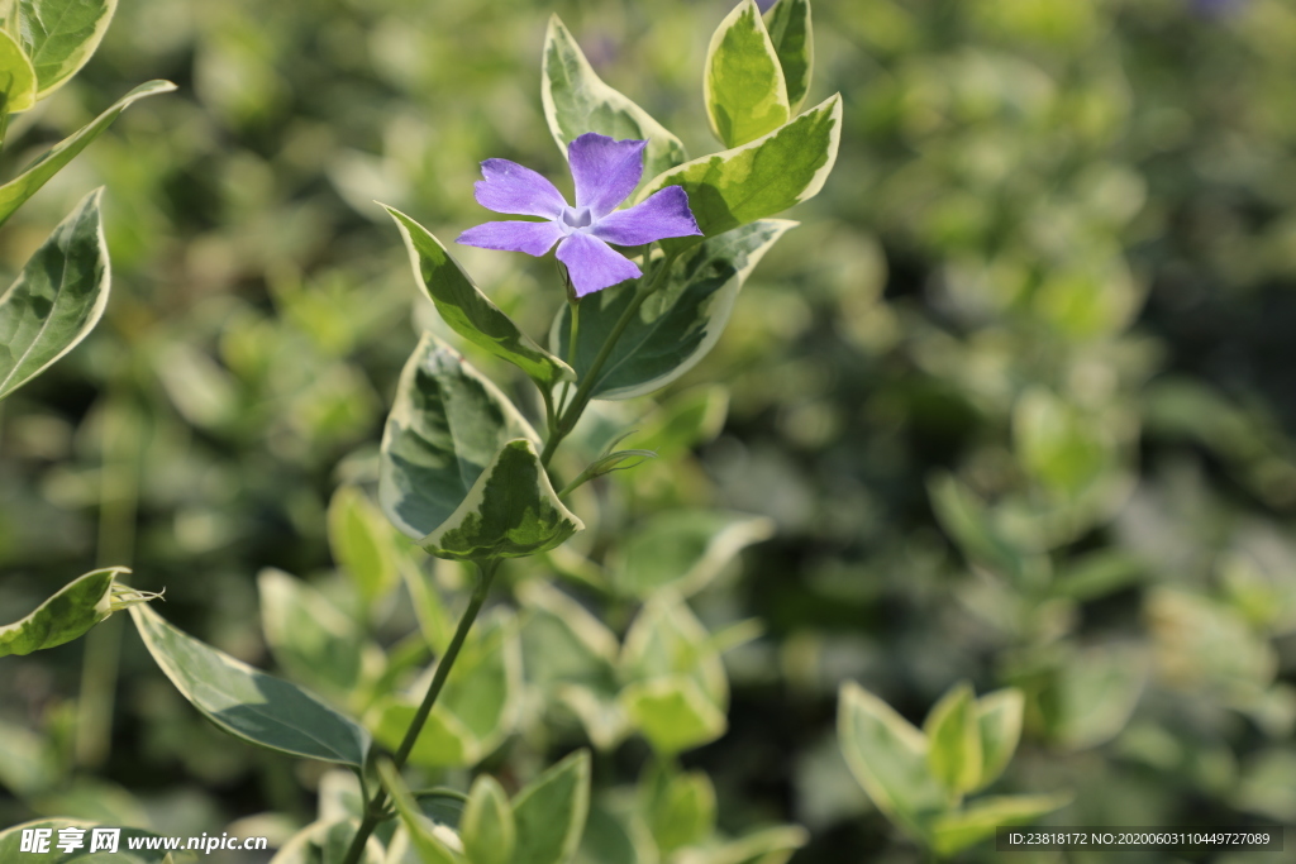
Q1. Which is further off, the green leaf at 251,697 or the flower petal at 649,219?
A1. the green leaf

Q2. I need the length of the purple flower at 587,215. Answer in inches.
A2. 1.5 in

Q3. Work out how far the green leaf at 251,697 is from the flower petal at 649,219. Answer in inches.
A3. 4.8 in

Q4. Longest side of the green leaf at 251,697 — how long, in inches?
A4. 2.1 in

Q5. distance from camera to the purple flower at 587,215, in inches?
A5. 9.5 in

